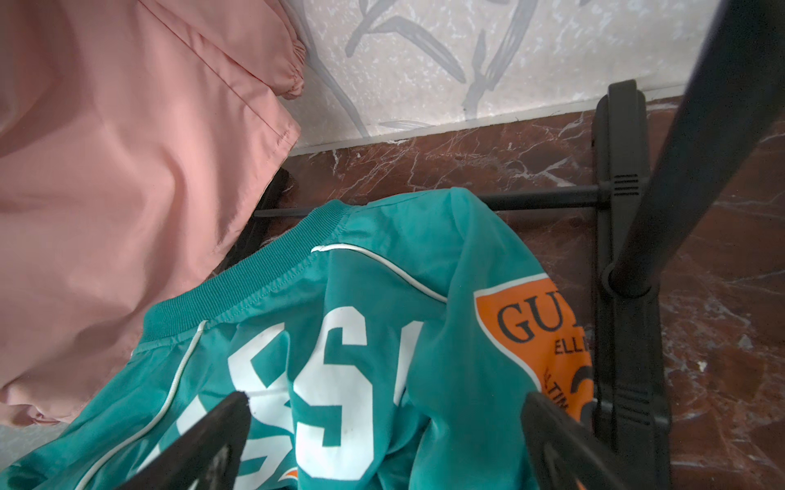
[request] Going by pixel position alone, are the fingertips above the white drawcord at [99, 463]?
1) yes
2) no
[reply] 1
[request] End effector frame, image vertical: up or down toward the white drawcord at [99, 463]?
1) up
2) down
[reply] 2
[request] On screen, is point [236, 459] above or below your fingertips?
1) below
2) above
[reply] 1
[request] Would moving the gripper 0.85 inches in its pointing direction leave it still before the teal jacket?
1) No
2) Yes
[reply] 2
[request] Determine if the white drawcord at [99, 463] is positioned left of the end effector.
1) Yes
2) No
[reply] 1
